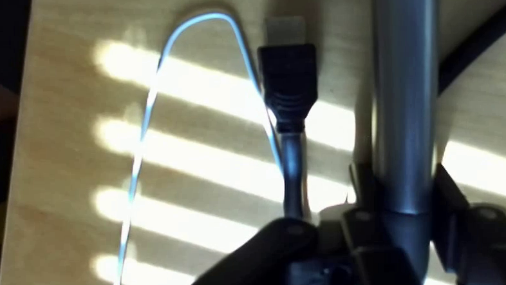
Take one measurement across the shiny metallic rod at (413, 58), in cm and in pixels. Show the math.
Actual span ≈ 1.9 cm
Endpoints: (373, 58), (436, 58)
Span in pixels = 436 − 373 = 63 px
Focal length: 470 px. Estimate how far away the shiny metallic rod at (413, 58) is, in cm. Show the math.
Distance from the camera = focal length × actual span ÷ span in pixels = 470 × 1.9 ÷ 63 = 14.2 cm
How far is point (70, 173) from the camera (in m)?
0.186
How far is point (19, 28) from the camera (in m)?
0.921
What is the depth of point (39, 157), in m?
0.185
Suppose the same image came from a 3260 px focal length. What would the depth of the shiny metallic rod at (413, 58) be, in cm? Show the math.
Distance from the camera = focal length × actual span ÷ span in pixels = 3260 × 1.9 ÷ 63 = 98.3 cm
